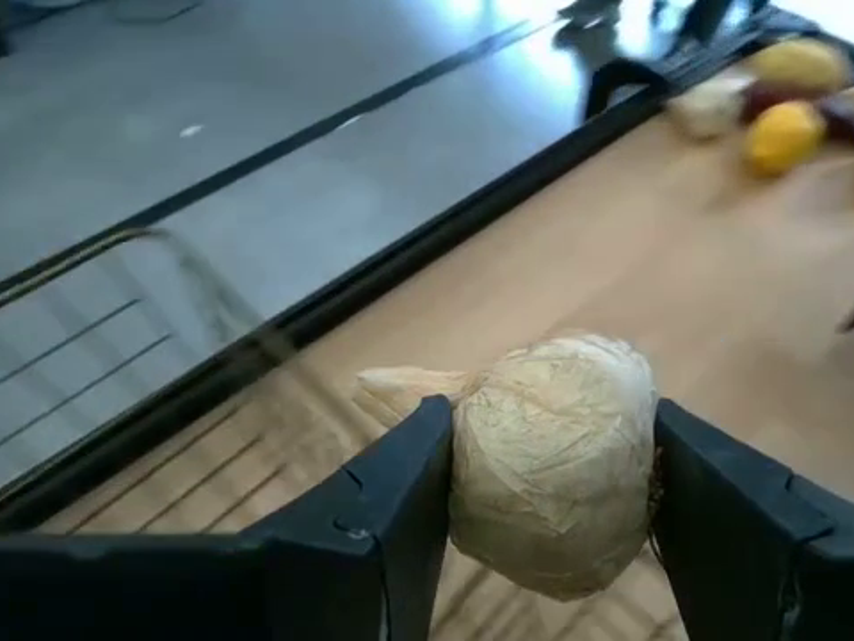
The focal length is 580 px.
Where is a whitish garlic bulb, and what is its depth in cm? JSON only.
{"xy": [557, 465], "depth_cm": 8.7}
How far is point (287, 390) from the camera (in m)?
0.364
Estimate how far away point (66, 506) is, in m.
0.319
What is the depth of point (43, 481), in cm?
31.5
